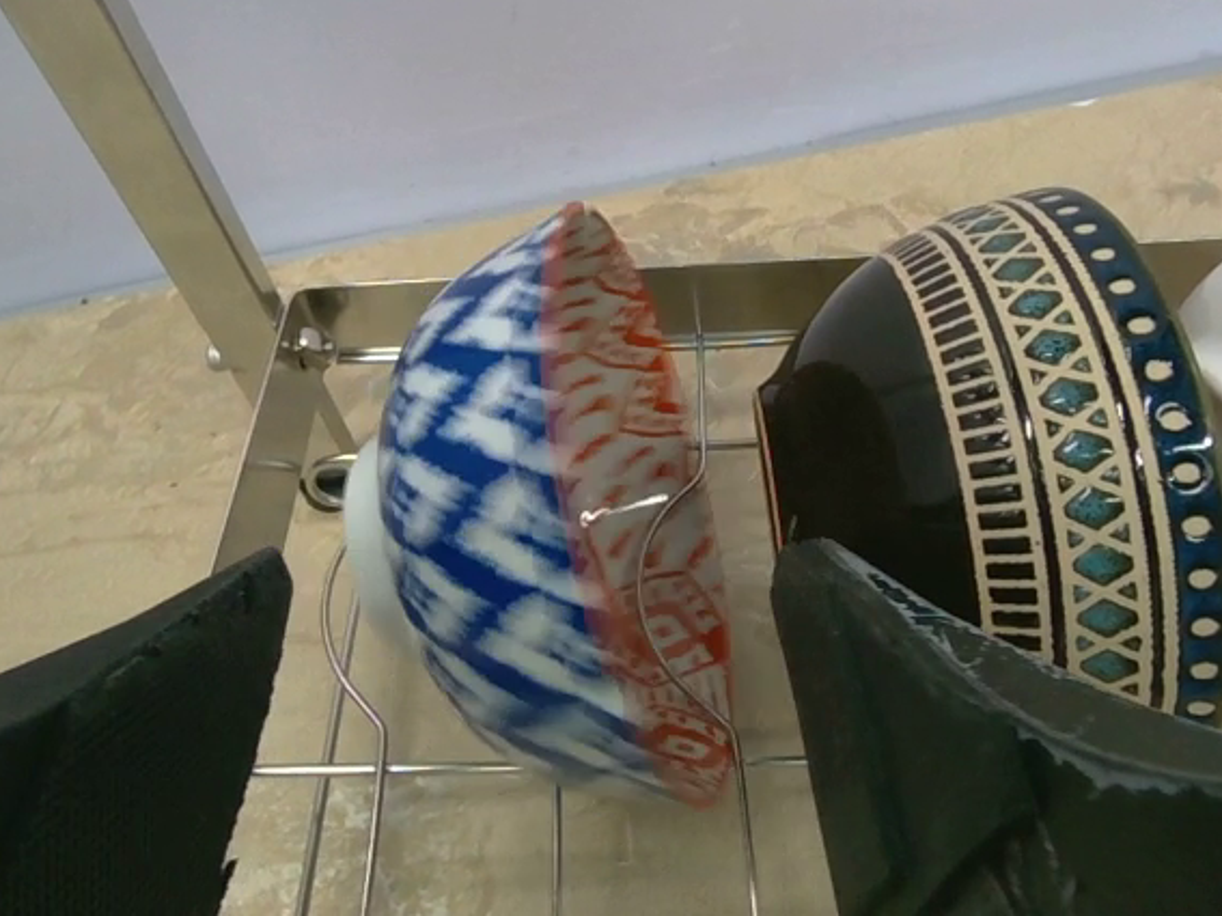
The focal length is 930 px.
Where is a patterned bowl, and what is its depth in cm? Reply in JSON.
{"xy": [981, 414], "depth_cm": 13.5}
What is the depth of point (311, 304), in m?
0.258
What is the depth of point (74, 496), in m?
0.314
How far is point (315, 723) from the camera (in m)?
0.254
